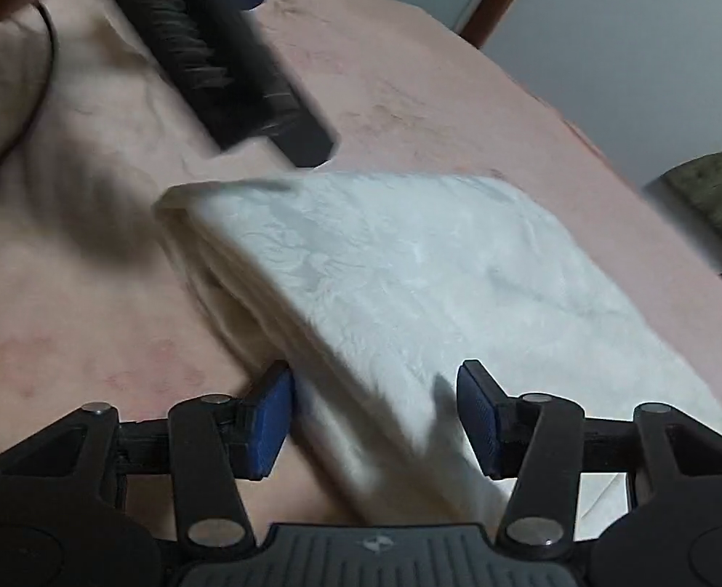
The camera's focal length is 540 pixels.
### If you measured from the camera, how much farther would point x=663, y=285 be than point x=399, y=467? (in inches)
It's 14.0 inches deeper.

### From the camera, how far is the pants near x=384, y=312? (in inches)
Close to 6.4 inches.

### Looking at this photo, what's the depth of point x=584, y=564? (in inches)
The depth is 2.2 inches.

